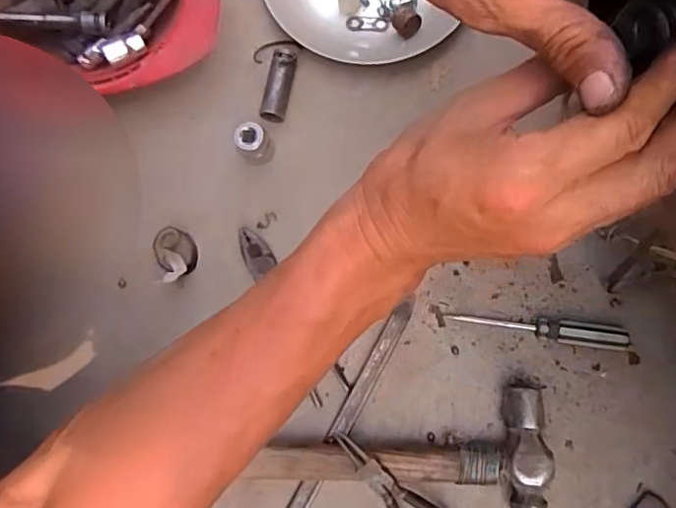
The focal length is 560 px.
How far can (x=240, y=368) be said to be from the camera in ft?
0.908

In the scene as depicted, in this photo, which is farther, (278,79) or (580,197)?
(278,79)

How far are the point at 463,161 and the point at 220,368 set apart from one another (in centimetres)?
15.2

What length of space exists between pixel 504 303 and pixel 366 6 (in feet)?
1.215

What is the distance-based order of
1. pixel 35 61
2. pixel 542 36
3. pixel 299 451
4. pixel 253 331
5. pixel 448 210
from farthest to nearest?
pixel 35 61 → pixel 299 451 → pixel 253 331 → pixel 448 210 → pixel 542 36

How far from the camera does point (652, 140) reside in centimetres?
20.3

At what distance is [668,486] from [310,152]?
1.631 feet

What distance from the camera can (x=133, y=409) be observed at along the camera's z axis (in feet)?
0.936

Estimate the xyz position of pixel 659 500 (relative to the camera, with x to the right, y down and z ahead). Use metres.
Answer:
(0.310, 0.236, 0.526)

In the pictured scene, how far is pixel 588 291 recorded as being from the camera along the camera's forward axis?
0.560 m

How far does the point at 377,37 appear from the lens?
619mm

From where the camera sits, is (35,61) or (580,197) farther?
(35,61)

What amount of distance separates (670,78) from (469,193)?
0.085 m

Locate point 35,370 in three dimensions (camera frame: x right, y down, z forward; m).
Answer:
(-0.305, 0.116, 0.605)

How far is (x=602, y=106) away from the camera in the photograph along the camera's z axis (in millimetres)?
193

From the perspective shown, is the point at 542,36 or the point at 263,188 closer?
the point at 542,36

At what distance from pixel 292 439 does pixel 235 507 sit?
0.085 m

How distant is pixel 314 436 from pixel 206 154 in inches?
12.68

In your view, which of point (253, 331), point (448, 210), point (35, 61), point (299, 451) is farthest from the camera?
point (35, 61)

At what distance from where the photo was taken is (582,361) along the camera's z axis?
554mm

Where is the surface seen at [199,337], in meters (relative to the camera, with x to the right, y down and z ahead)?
(-0.067, 0.041, 0.286)

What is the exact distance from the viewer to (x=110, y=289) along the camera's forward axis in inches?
23.92

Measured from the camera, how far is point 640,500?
529 millimetres
